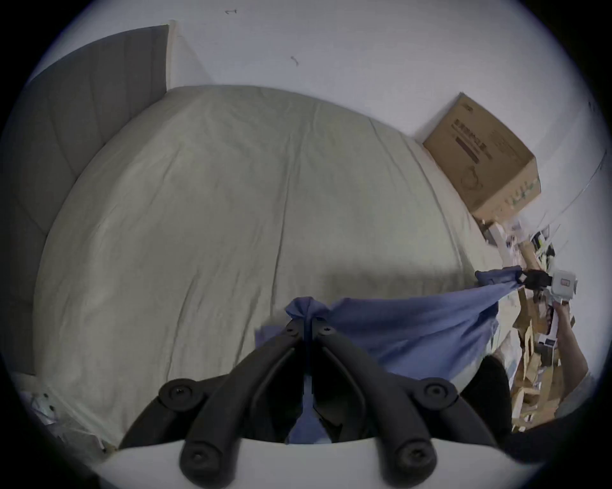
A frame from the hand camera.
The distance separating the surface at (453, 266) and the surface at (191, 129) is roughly 0.765 meters.
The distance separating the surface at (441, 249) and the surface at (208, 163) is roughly 0.574 meters.
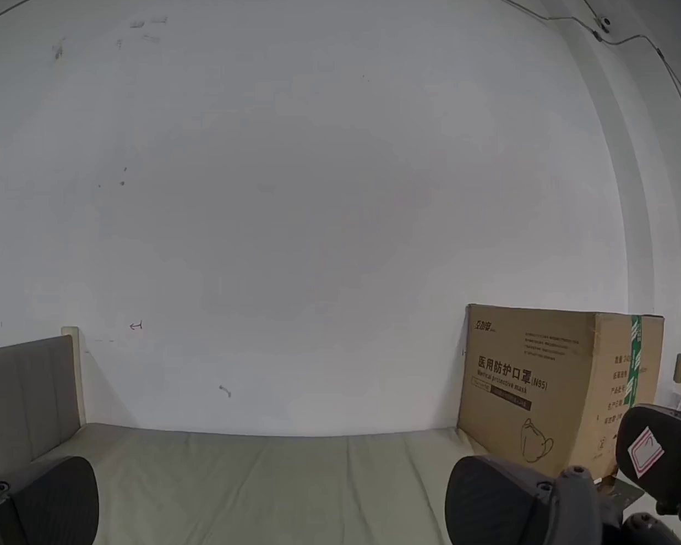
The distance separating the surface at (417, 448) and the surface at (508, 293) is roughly 0.746 meters.
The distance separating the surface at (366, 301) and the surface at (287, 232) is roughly 0.369 meters.
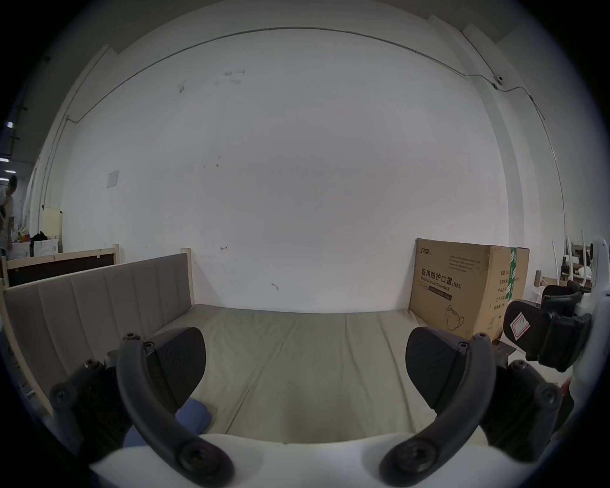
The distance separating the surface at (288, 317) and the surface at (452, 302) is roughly 0.910 meters.
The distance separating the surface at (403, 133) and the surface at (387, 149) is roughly 0.225 meters.
